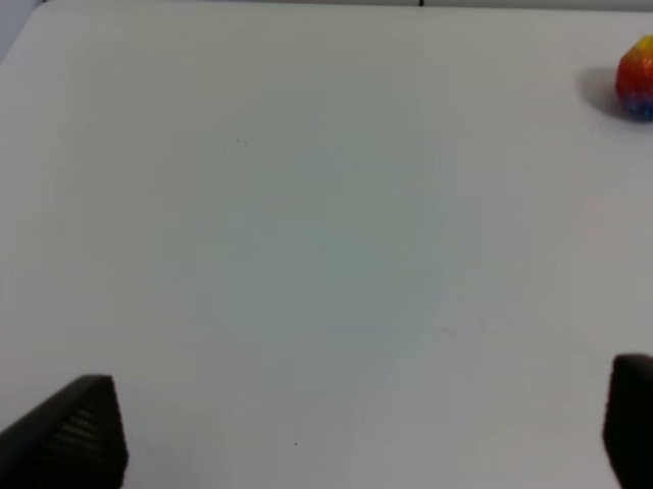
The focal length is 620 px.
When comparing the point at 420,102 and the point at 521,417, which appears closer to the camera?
the point at 521,417

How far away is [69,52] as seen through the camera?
1.962ft

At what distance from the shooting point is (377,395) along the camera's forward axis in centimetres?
36.7

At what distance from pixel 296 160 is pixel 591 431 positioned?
0.931 feet

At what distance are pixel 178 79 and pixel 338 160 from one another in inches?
7.09

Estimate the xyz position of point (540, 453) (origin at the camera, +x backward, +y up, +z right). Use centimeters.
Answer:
(-34.3, -11.7, 11.8)

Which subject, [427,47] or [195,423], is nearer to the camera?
[195,423]

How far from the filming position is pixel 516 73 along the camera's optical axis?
56.3 cm

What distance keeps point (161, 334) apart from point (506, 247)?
24.1 centimetres

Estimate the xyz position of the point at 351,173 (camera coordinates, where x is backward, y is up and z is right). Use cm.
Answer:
(-48.8, 5.2, 2.1)

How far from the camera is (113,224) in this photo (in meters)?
0.458

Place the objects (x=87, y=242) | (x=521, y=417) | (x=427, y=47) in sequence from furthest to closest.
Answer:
(x=427, y=47) > (x=87, y=242) > (x=521, y=417)

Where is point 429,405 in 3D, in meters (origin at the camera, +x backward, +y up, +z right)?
(-0.362, -0.097, 0.061)

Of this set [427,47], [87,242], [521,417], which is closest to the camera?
[521,417]

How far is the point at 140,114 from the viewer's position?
537 mm

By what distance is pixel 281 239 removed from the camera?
1.462 ft

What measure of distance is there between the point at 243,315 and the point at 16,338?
0.142m

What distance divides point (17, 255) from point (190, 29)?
0.973 ft

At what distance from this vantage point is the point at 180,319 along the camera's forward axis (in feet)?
1.325

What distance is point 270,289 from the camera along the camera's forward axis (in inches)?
16.46

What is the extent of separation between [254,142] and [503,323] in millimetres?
247

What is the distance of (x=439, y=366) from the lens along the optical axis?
37.9 cm
